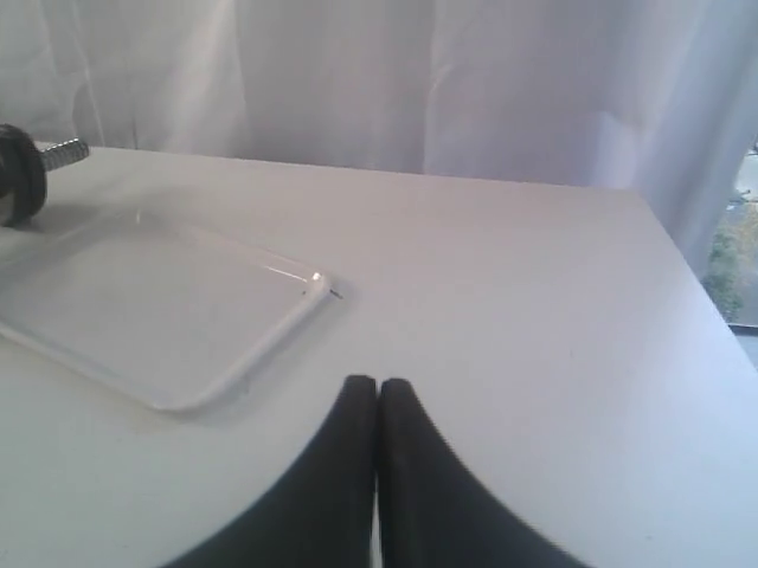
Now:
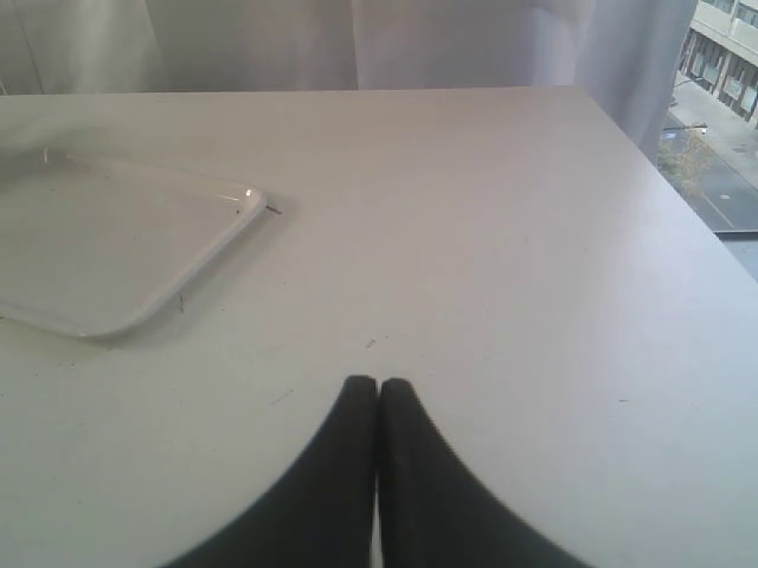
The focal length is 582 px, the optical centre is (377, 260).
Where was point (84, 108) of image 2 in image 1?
[174, 168]
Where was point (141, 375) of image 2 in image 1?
[206, 453]
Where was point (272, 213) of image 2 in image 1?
[335, 297]
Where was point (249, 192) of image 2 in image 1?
[316, 275]
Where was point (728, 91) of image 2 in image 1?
out of view
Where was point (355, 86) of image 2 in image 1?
[422, 169]
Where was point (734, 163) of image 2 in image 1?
out of view
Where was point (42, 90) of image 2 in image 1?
[136, 143]
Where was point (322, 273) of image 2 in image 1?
[376, 368]
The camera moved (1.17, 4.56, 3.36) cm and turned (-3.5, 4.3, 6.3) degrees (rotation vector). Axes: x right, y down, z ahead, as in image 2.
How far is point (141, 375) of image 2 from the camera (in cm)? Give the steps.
Same point in image 1: (206, 453)
Lens distortion: small
Without the rotation = (206, 453) rotated by (3.5, -4.3, -6.3) degrees = (182, 438)
Parallax in y = 438 - 375 = 63 px
Pixels from centre = 438 - 260 = 178 px
Depth = (focal length × move down - pixels from centre × move ahead) / parallax = (582 × 4.56 - 178 × 3.36) / 63 = (2653.92 - 598.08) / 63 = 2055.84 / 63 = 32.6 cm
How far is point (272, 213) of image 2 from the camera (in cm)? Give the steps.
Same point in image 1: (335, 297)
Lens distortion: small
Without the rotation = (335, 297) rotated by (3.5, -4.3, -6.3) degrees = (293, 268)
Parallax in y = 268 - 213 = 55 px
Pixels from centre = 268 - 260 = 8 px
Depth = (focal length × move down - pixels from centre × move ahead) / parallax = (582 × 4.56 - 8 × 3.36) / 55 = (2653.92 - 26.88) / 55 = 2627.04 / 55 = 47.8 cm
